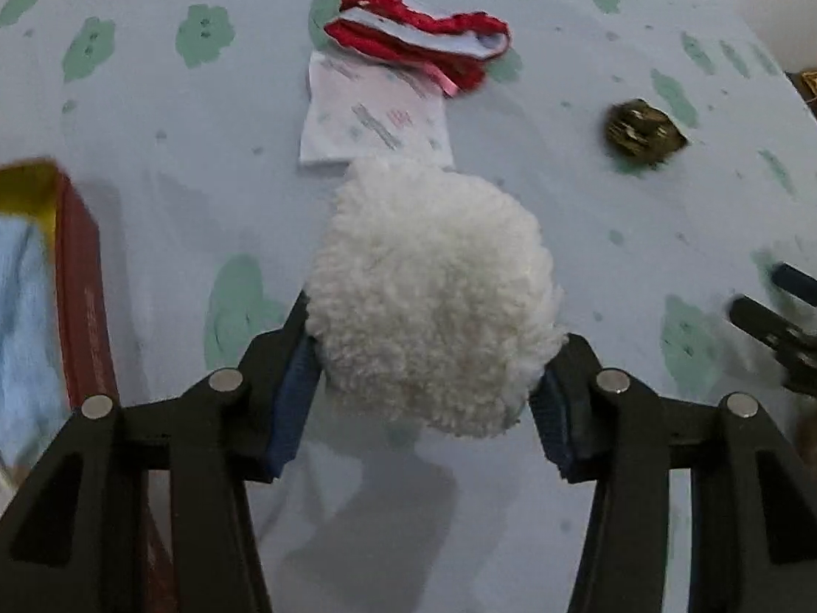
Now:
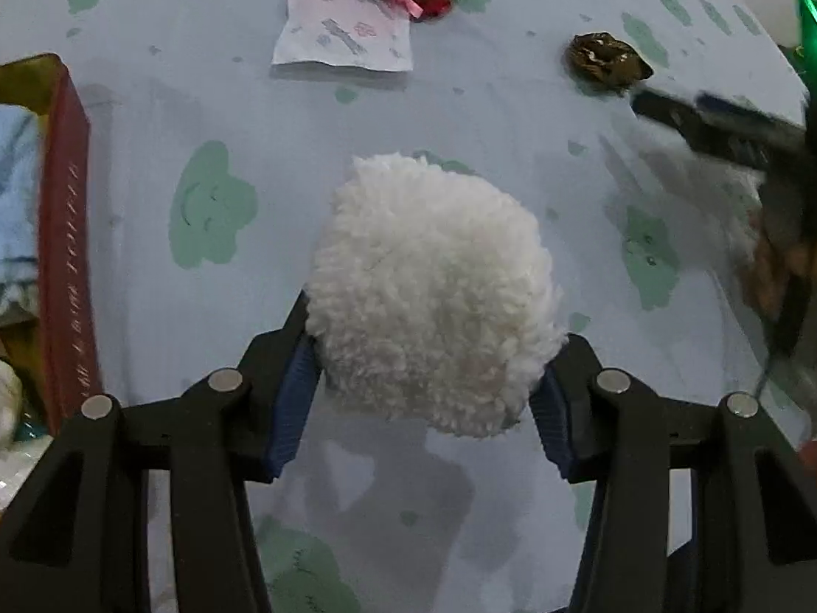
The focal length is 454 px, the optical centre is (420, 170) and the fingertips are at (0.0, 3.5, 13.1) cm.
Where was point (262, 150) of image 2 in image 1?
[297, 266]
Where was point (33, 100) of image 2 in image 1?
[33, 201]
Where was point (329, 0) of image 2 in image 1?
[357, 78]
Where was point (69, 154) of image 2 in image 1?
[83, 281]
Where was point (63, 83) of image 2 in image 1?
[65, 192]
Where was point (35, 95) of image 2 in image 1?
[34, 194]
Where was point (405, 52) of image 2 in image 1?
[443, 142]
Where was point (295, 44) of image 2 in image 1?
[323, 137]
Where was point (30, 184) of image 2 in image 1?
[44, 314]
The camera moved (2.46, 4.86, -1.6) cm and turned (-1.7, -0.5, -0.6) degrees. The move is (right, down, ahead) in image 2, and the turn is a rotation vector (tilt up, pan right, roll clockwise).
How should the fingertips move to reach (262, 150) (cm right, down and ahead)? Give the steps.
In image 1: (297, 266)
Lens distortion: small
With the camera's turn undone = (297, 266) rotated by (1.7, 0.5, 0.6) degrees = (301, 251)
Parallax in y = 251 − 150 = 101 px
Pixels from centre = 251 − 170 = 81 px
Depth = (focal length × move down − pixels from centre × move ahead) / parallax = (454 × 4.86 − 81 × (-1.6)) / 101 = (2206.44 − (-129.6)) / 101 = 2336.04 / 101 = 23.1 cm
Right of the camera ≈ -8.4 cm
Down from the camera ≈ -1.1 cm
From the fingertips = (right, down, depth) − fingertips = (-8.4, -1.1, 23.1) − (0.0, 3.5, 13.1) = (-8.4, -4.6, 10.0) cm
Between the fingers? no
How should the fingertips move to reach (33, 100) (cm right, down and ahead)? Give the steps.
In image 1: (33, 201)
Lens distortion: too large to triangulate
Depth ≈ 17.8 cm
Right of the camera ≈ -21.1 cm
Down from the camera ≈ -3.8 cm
From the fingertips = (right, down, depth) − fingertips = (-21.1, -3.8, 17.8) − (0.0, 3.5, 13.1) = (-21.1, -7.3, 4.7) cm
Between the fingers? no
